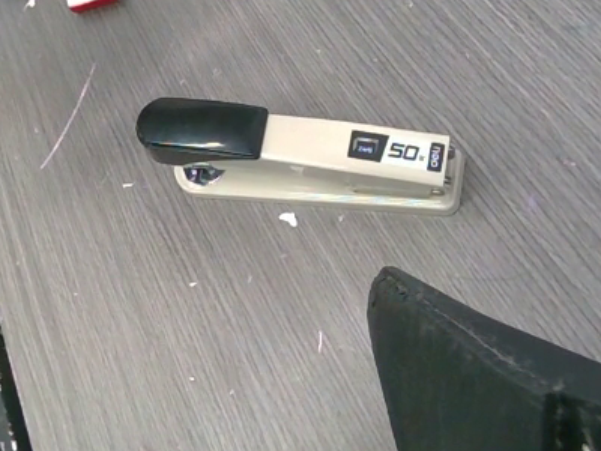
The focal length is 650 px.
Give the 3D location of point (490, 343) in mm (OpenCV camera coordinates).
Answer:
(27, 17, 103)

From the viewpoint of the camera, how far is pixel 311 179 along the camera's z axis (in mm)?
340

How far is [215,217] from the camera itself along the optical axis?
14.02 inches

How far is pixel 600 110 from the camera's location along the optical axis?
0.310 meters

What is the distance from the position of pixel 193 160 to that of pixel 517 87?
15.7 centimetres

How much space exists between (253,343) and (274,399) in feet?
0.095

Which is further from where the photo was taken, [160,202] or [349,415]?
[160,202]

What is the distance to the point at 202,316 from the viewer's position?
1.119ft

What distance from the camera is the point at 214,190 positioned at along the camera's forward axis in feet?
1.176

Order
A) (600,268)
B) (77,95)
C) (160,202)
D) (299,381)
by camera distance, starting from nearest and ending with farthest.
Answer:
(600,268) → (299,381) → (160,202) → (77,95)

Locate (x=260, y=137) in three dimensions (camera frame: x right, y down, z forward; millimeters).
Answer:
(-19, -40, 296)

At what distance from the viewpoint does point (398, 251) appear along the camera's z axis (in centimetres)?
32.0

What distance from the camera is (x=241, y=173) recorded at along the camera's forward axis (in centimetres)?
34.7

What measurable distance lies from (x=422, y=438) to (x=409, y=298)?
25 mm

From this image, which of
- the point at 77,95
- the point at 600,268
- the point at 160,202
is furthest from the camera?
the point at 77,95

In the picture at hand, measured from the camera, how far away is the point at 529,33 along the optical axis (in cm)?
33.0

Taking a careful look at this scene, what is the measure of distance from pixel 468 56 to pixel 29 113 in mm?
283

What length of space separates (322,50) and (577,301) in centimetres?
17.9

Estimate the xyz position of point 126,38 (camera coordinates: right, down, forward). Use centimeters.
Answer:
(-11.5, -12.4, 41.5)

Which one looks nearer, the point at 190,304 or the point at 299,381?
the point at 299,381

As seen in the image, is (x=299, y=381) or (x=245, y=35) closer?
(x=299, y=381)

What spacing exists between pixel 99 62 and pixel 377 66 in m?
0.186

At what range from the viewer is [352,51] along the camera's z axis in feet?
1.175
